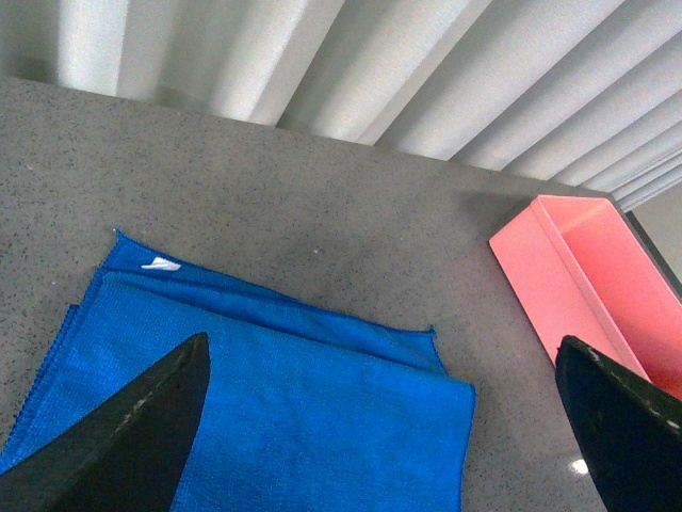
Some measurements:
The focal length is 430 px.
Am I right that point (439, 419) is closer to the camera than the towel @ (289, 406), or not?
no
